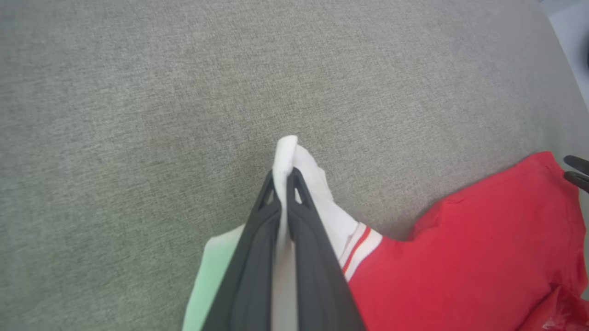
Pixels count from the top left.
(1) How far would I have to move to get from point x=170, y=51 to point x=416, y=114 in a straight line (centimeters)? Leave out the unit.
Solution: 20.9
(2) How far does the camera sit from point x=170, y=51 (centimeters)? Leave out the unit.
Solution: 15.6
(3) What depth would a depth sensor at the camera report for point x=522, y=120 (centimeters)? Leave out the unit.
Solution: 26.5
